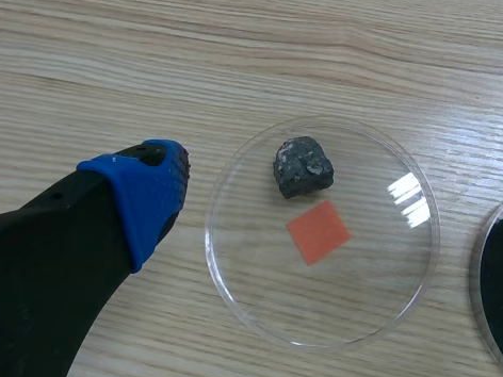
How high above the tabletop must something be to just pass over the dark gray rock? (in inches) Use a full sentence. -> Measured up from the tabletop, the highest point of the dark gray rock is at 0.6 inches.
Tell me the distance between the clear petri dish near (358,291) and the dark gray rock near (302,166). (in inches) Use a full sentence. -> The distance of the clear petri dish near (358,291) from the dark gray rock near (302,166) is about 2.2 inches.
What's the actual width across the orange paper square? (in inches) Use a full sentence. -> The width across the orange paper square works out to 0.8 inches.
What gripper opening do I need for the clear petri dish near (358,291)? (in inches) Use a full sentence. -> The clear petri dish near (358,291) has a width of 3.9 inches.
